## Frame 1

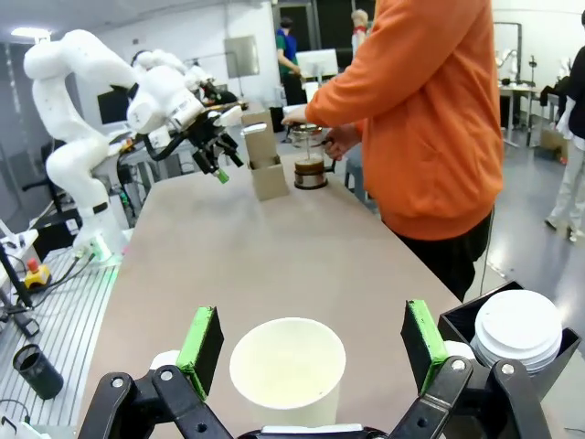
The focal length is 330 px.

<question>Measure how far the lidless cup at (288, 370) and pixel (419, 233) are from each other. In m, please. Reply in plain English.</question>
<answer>Taking depth into account, the lidless cup at (288, 370) and pixel (419, 233) are 0.470 metres apart.</answer>
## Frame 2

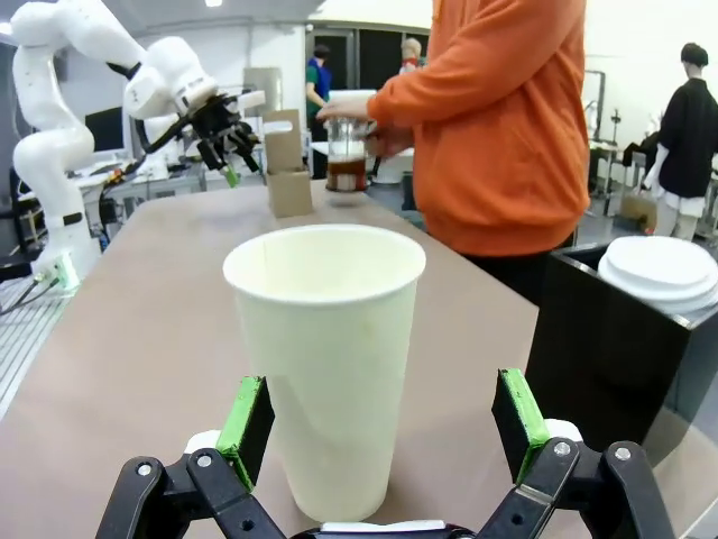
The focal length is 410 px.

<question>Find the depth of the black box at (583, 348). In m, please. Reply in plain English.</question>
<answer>In camera coordinates, the black box at (583, 348) has a depth of 0.222 metres.</answer>
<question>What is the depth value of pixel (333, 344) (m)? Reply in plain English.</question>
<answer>The distance from the camera to pixel (333, 344) is 0.148 metres.</answer>
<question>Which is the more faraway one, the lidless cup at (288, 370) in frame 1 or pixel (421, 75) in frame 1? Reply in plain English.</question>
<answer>Depth comparison of the lidless cup at (288, 370) in frame 1 and pixel (421, 75) in frame 1: the farther is pixel (421, 75) in frame 1.</answer>
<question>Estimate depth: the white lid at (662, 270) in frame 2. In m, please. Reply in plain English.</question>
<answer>The range from the camera to the white lid at (662, 270) in frame 2 is 0.201 metres.</answer>
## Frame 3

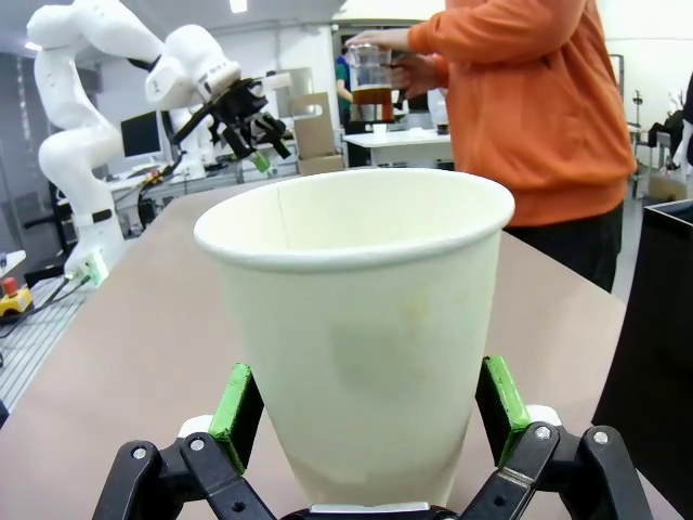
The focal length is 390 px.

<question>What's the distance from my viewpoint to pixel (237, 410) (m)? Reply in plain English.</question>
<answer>Pixel (237, 410) sits 0.105 metres from the camera.</answer>
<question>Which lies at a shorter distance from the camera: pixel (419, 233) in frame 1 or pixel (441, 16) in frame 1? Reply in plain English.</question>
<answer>Comparing pixel (419, 233) in frame 1 with pixel (441, 16) in frame 1, the nearer to the camera is pixel (441, 16) in frame 1.</answer>
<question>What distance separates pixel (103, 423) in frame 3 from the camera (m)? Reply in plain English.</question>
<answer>Pixel (103, 423) in frame 3 has a depth from the camera of 0.251 metres.</answer>
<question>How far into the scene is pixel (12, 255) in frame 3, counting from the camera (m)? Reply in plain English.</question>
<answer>The distance between the lens and pixel (12, 255) in frame 3 is 0.881 metres.</answer>
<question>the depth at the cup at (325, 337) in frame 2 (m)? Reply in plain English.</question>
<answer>The camera is separated from the cup at (325, 337) in frame 2 by 0.146 metres.</answer>
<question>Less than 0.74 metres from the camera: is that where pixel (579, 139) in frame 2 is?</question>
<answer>Yep.</answer>
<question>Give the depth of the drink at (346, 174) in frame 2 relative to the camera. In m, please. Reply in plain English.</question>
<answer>From where the picture was taken, the drink at (346, 174) in frame 2 is about 0.927 metres away.</answer>
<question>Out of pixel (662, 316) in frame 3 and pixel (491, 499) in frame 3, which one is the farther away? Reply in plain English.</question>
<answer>Checking pixel (662, 316) in frame 3 against pixel (491, 499) in frame 3, the farther from the camera turns out to be pixel (662, 316) in frame 3.</answer>
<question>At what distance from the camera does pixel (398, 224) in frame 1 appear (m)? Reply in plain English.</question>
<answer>From the lens, pixel (398, 224) in frame 1 is about 0.696 metres away.</answer>
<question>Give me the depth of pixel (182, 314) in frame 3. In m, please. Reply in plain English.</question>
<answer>Judging by eye, pixel (182, 314) in frame 3 is 0.406 metres from the camera.</answer>
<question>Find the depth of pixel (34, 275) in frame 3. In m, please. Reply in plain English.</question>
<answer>Looking through the camera, pixel (34, 275) in frame 3 is about 1.819 metres away.</answer>
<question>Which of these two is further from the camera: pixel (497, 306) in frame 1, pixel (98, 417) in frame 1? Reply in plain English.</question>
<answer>Comparing pixel (497, 306) in frame 1 with pixel (98, 417) in frame 1, the object at greater depth is pixel (497, 306) in frame 1.</answer>
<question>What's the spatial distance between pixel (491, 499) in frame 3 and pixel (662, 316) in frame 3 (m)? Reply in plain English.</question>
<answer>From pixel (491, 499) in frame 3 to pixel (662, 316) in frame 3 it is 0.153 metres.</answer>
